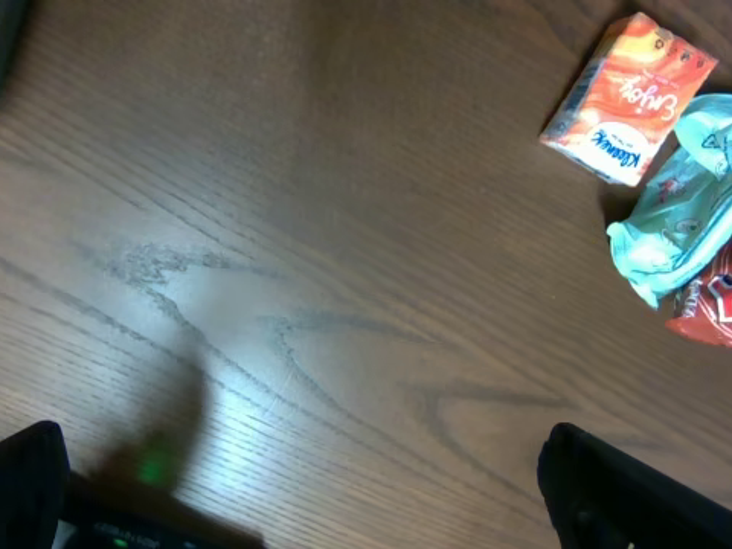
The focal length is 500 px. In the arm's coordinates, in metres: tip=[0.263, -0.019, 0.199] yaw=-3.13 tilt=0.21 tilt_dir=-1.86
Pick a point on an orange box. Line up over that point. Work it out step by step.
Orange box: pixel (642, 77)
Where the gripper would land: (278, 239)
Gap right in the image ≈ 0.186 m
Gap up in the image ≈ 0.093 m
Image right, in the arm's axes = (cos(yaw), sin(yaw)) = (cos(-3.13), sin(-3.13)) = (-1.000, -0.012)
Image up, in the arm's axes = (-sin(yaw), cos(yaw)) = (0.012, -1.000)
Move = gap right * image right + gap up * image up = 0.186 * (-1.000, -0.012) + 0.093 * (0.012, -1.000) = (-0.185, -0.095) m
Goal = tip + move = (0.263, -0.019) + (-0.185, -0.095) = (0.078, -0.114) m
Length of the move = sqrt((-0.185)^2 + (-0.095)^2) = 0.208 m
Lined up before moving (within 0.02 m)? 0.208 >= 0.02, so no
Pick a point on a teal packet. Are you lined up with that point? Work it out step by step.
Teal packet: pixel (720, 174)
Where the gripper would land: (278, 239)
Gap right in the image ≈ 0.235 m
Gap up in the image ≈ 0.044 m
Image right, in the arm's axes = (cos(yaw), sin(yaw)) = (cos(-3.13), sin(-3.13)) = (-1.000, -0.012)
Image up, in the arm's axes = (-sin(yaw), cos(yaw)) = (0.012, -1.000)
Move = gap right * image right + gap up * image up = 0.235 * (-1.000, -0.012) + 0.044 * (0.012, -1.000) = (-0.234, -0.047) m
Goal = tip + move = (0.263, -0.019) + (-0.234, -0.047) = (0.029, -0.066) m
Length of the move = sqrt((-0.234)^2 + (-0.047)^2) = 0.239 m
Lined up (within 0.02 m)? 0.239 >= 0.02, so no
